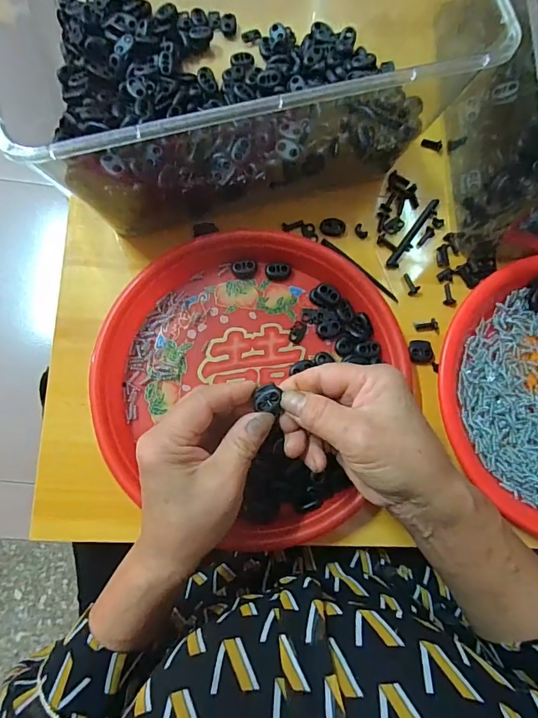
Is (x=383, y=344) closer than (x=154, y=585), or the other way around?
(x=154, y=585)

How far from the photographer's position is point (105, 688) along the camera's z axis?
0.247m

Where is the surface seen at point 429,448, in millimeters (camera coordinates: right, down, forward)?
(89, 50, 234)

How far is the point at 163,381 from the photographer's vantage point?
0.339m

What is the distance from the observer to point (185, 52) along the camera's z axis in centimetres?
38.4

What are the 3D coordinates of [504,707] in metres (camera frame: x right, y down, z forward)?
(0.101, 0.150, 0.182)

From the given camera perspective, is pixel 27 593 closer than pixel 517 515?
No

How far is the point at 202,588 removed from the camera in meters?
0.354

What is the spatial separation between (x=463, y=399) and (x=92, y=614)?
0.304 metres

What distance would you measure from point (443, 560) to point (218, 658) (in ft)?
0.493

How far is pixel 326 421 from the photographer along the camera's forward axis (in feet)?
0.799

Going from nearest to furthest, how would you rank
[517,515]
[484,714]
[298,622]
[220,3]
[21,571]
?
[484,714], [298,622], [517,515], [220,3], [21,571]

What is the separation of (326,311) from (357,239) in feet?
0.239

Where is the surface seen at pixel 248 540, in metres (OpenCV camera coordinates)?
(-0.015, 0.134, 0.312)

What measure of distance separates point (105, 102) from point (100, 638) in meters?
0.372

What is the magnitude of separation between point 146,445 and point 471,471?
24.6cm

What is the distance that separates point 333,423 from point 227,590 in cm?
18.2

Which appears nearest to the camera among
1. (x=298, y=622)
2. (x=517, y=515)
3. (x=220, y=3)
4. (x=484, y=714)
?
(x=484, y=714)

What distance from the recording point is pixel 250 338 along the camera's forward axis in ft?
1.148

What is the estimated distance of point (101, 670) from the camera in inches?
9.76

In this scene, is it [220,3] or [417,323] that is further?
[220,3]

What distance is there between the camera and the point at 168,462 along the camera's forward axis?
236 millimetres

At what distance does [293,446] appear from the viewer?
0.268 metres
